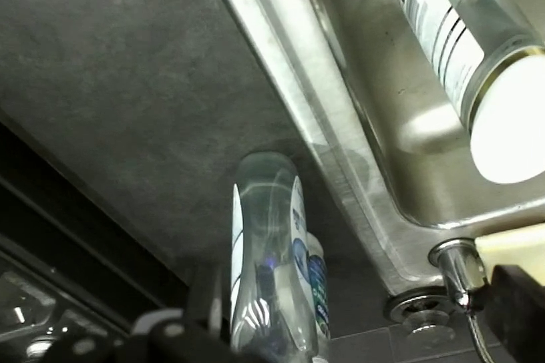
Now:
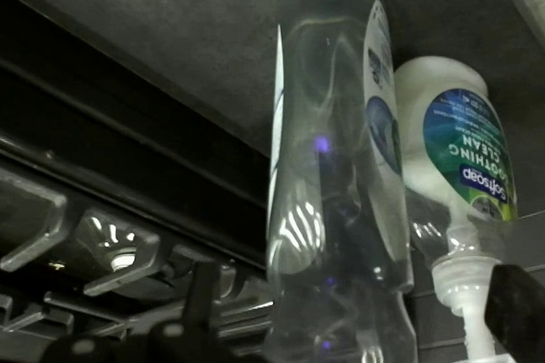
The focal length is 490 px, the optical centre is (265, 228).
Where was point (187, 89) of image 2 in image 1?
[138, 228]
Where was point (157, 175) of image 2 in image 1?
[113, 288]
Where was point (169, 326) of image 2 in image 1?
on the gripper
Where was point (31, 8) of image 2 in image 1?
[53, 168]
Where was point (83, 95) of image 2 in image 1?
[77, 229]
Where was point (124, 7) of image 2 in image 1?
[118, 179]
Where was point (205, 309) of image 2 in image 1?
on the gripper
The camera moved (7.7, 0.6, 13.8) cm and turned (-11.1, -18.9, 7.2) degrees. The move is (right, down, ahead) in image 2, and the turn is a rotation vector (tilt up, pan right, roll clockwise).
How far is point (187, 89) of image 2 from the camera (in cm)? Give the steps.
Match in image 1: (138, 228)
Lens distortion: small
Corrected for the turn = (138, 228) rotated by (11.1, 18.9, -7.2) degrees = (297, 138)
Disparity in x = 297 − 187 = 110 px
Pixels from centre = 297 − 265 = 32 px
Depth = (focal length × move right − pixels from centre × move ahead) ÷ disparity = (490 × 7.7 − 32 × 13.8) ÷ 110 = (3773 − 441.6) ÷ 110 = 3331.4 ÷ 110 = 30.3 cm
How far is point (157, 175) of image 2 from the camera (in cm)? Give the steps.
Match in image 1: (113, 288)
Lens distortion: small
Corrected for the turn = (113, 288) rotated by (11.1, 18.9, -7.2) degrees = (282, 199)
Disparity in x = 282 − 157 = 125 px
Pixels from centre = 282 − 265 = 17 px
Depth = (focal length × move right − pixels from centre × move ahead) ÷ disparity = (490 × 7.7 − 17 × 13.8) ÷ 125 = (3773 − 234.6) ÷ 125 = 3538.4 ÷ 125 = 28.3 cm
